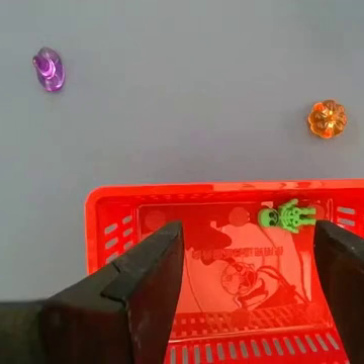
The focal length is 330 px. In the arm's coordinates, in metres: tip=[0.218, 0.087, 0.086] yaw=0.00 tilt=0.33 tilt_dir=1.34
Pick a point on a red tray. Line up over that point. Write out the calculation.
Red tray: at (101, 227)
Spot straight below the gripper: (227, 205)
Gap right in the picture ≈ -0.060 m
Gap up in the picture ≈ -0.004 m
Picture right, in the arm's axes = (cos(yaw), sin(yaw)) = (cos(0.00), sin(0.00)) = (1.000, 0.000)
Picture up, in the arm's axes = (-sin(yaw), cos(yaw)) = (0.000, 1.000)
Move = gap right × picture right + gap up × picture up = -0.060 × (1.000, 0.000) + (-0.004) × (0.000, 1.000) = (-0.060, -0.004) m
Goal = tip + move = (0.218, 0.087) + (-0.060, -0.004) = (0.158, 0.083) m
Distance to move = √((-0.060)² + (-0.004)²) = 0.060 m
Lined up already (within 0.02 m)? 0.060 ≥ 0.02, so no
